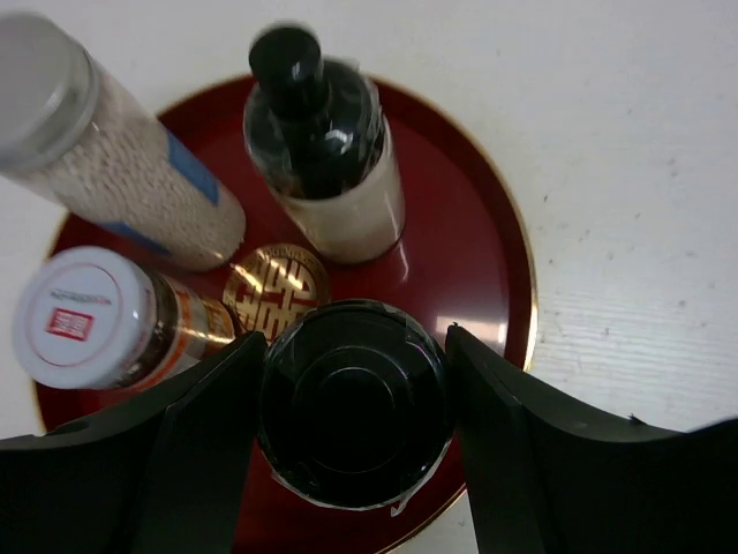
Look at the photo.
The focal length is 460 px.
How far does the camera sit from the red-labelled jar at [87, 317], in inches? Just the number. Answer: 7
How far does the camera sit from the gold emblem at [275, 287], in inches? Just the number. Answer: 11
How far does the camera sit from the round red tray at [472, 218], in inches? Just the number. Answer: 11
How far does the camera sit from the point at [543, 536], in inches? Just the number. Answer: 3
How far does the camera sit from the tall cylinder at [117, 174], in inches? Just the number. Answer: 7
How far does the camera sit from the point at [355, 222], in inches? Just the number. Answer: 9
